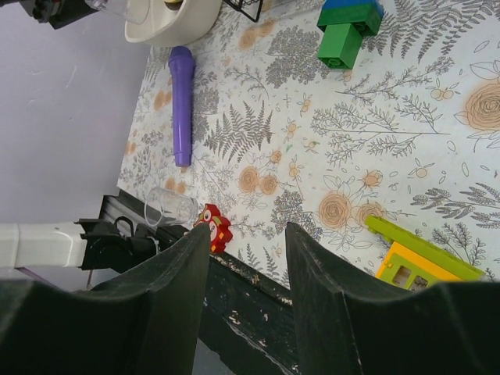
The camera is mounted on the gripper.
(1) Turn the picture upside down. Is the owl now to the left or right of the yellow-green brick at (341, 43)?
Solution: right
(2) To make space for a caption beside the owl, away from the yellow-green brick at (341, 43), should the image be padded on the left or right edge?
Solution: left
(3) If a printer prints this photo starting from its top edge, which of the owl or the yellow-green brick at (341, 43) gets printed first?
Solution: the yellow-green brick
